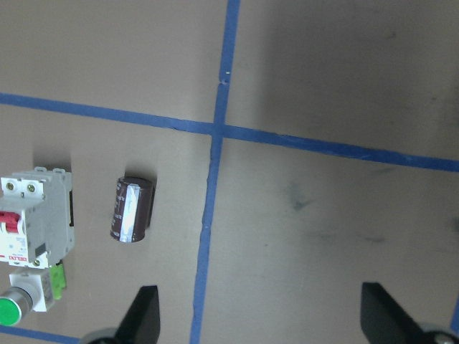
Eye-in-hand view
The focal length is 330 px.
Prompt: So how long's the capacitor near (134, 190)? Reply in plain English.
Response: The true length of the capacitor near (134, 190), not its pixel size, is 5.5 centimeters.

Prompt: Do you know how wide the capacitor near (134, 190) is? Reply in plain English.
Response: To fit around the capacitor near (134, 190), the fingers should spread 3.0 centimeters.

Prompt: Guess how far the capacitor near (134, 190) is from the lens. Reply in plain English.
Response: The distance from the camera to the capacitor near (134, 190) is 27.0 centimeters.

